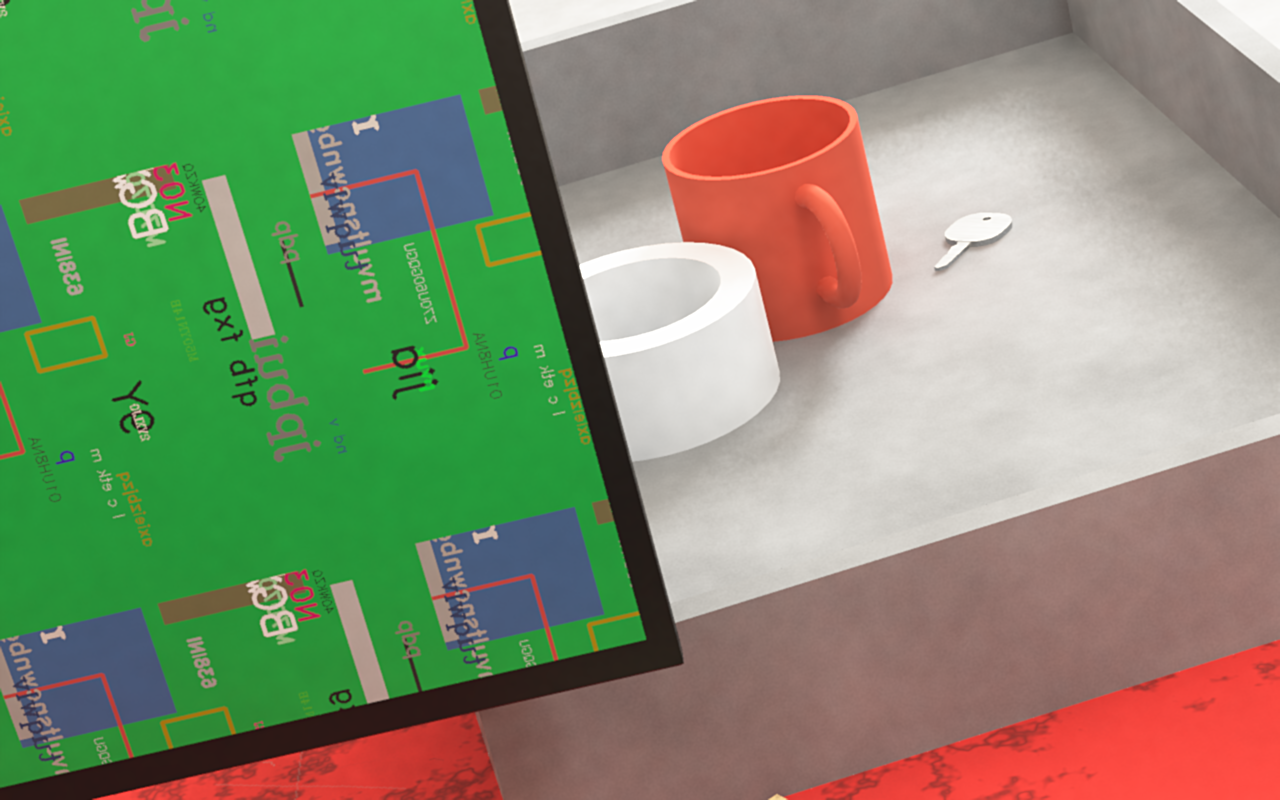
[INFO] Euclidean distance the mug @ <787, 209> to the surface at <1131, 100>: 25 centimeters
[INFO] which farther the surface at <343, 699> or the key @ <973, 234>: The key @ <973, 234>
[INFO] depth diff the surface at <1131, 100> - the surface at <460, 21>: 66 centimeters
[INFO] 3D dist the key @ <973, 234> to the surface at <1220, 606>: 38 centimeters
[INFO] proximity winner the surface at <729, 54> vs the mug @ <787, 209>: The mug @ <787, 209>
